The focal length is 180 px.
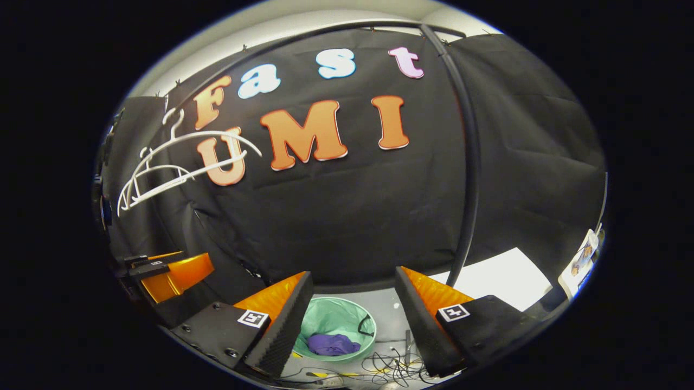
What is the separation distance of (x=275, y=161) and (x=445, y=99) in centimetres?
101.1

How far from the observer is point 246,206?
85.0 cm

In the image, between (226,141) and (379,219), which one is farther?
(379,219)

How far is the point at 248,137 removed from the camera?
69.1 cm

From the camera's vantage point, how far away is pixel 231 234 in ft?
3.091

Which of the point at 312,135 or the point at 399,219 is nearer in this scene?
the point at 312,135

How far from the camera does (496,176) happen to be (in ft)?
2.735

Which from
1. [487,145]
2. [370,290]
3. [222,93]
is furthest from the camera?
[370,290]

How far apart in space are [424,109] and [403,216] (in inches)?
27.48

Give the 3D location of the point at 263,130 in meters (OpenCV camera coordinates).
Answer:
(-0.397, -0.369, 0.692)

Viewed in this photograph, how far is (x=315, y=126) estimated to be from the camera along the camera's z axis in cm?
73.3

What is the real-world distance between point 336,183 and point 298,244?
0.480m

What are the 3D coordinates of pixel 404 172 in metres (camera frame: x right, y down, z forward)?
(0.295, -0.161, 0.874)

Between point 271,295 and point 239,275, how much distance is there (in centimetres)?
131.7

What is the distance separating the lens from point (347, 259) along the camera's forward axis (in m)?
1.076

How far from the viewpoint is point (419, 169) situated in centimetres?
87.6

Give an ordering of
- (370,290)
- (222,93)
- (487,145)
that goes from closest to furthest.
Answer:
1. (222,93)
2. (487,145)
3. (370,290)

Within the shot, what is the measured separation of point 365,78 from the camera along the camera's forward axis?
66.4 centimetres

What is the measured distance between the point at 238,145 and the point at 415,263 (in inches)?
54.40

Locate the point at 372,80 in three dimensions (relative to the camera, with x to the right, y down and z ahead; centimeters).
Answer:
(11.8, -67.2, 67.4)

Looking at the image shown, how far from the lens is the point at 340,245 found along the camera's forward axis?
1.018 metres

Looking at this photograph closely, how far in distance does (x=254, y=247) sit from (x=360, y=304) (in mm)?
873
